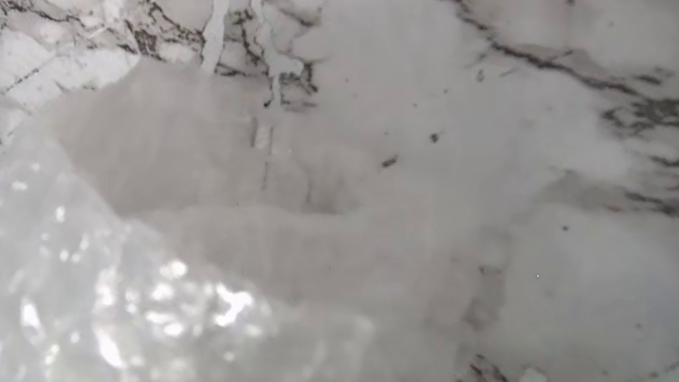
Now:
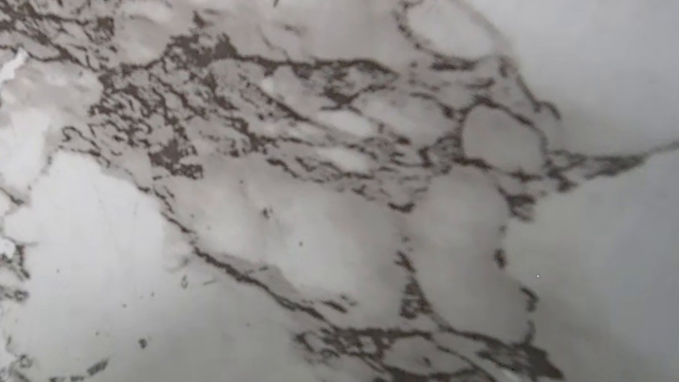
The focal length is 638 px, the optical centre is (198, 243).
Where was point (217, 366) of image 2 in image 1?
[514, 151]
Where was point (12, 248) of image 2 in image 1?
[301, 66]
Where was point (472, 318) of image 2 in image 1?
out of view
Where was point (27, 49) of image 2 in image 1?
out of view
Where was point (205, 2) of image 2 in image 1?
out of view
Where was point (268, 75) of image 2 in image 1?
out of view
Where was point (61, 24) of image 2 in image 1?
out of view
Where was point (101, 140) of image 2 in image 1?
out of view
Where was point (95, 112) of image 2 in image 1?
out of view
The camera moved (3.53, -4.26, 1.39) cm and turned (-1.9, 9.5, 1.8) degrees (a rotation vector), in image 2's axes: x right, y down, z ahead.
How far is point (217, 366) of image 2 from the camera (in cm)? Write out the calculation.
In image 1: (514, 151)
Lens distortion: small, but non-square pixels can throw off triangulation
Estimated depth ≈ 11.5 cm
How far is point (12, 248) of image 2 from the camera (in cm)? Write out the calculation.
In image 1: (301, 66)
Lens distortion: small, but non-square pixels can throw off triangulation
Estimated depth ≈ 12.8 cm
